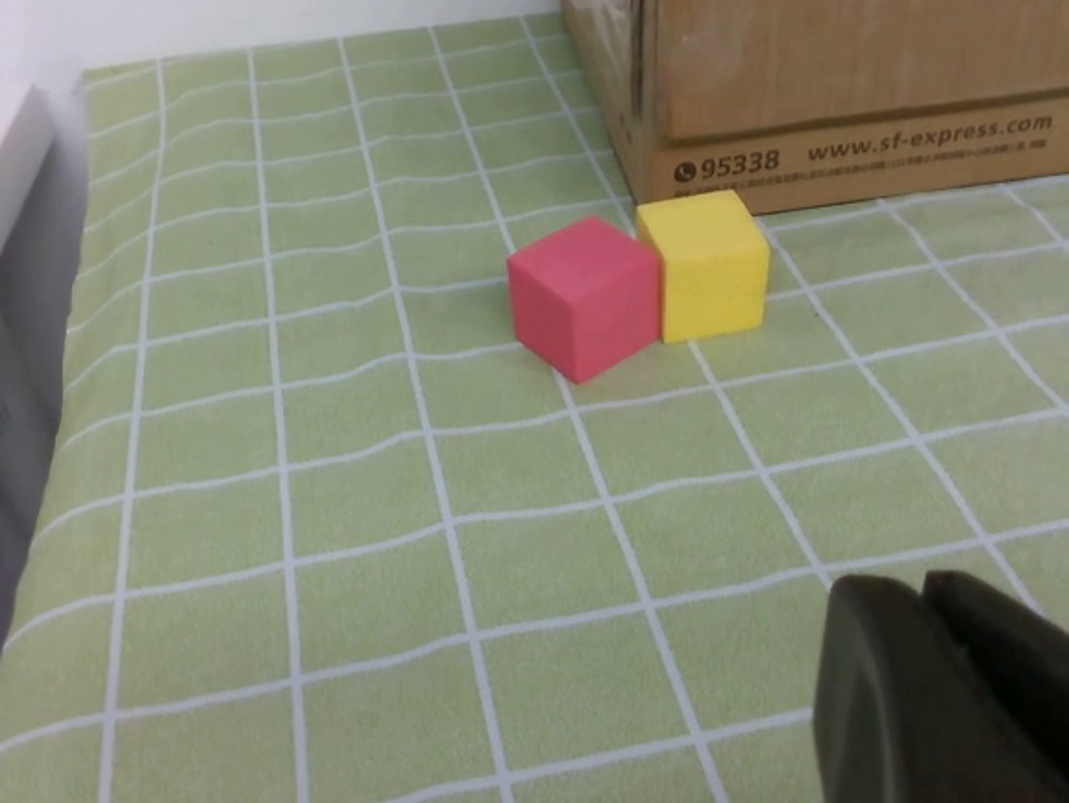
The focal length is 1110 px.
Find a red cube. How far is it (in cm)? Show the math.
Pixel: (585, 285)
Edges: (516, 335), (659, 257)
Size in pixels = sqrt((659 - 516)**2 + (335 - 257)**2) = 163 px
Physical size ~ 5.8 cm
Depth = focal length * physical size / size in pixels = 1110 * 5.8 / 163 = 39.5 cm
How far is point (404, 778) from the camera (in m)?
0.276
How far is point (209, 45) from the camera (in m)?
0.617
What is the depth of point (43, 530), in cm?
35.8
